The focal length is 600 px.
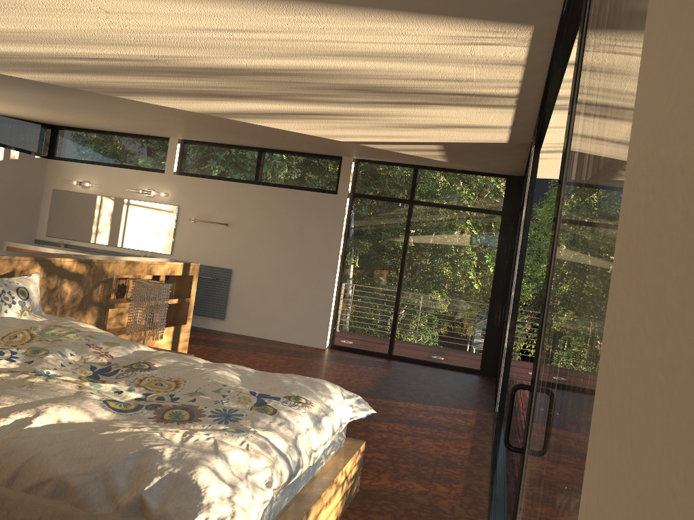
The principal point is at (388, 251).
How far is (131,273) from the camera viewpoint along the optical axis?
4.49 m

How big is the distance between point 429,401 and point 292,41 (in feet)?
11.8

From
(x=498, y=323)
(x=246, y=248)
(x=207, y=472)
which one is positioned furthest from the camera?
(x=246, y=248)

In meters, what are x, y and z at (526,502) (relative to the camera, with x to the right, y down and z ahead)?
(0.28, 0.52, 1.24)

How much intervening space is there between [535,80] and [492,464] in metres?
2.48

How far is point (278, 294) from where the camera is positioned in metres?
7.77

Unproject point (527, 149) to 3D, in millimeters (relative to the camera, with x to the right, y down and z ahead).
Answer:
(1343, -979, 5797)

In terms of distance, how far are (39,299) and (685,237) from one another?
3712mm

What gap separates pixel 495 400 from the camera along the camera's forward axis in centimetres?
581

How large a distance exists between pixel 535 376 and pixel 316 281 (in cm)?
638

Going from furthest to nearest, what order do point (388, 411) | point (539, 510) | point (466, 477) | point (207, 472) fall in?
1. point (388, 411)
2. point (466, 477)
3. point (207, 472)
4. point (539, 510)

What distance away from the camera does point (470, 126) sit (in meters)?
4.83

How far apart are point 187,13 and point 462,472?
9.82ft

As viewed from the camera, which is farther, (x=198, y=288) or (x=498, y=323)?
(x=198, y=288)

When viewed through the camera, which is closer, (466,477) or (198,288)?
(466,477)

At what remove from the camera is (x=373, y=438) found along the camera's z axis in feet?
13.7

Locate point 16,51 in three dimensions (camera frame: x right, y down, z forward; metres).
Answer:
(-1.94, -1.04, 3.12)

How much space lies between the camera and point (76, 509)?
5.39ft

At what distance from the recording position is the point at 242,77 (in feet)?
11.7

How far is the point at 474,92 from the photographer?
3.93m

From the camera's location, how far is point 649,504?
28 centimetres

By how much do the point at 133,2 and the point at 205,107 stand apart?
1.63m

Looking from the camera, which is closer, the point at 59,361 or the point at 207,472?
the point at 207,472
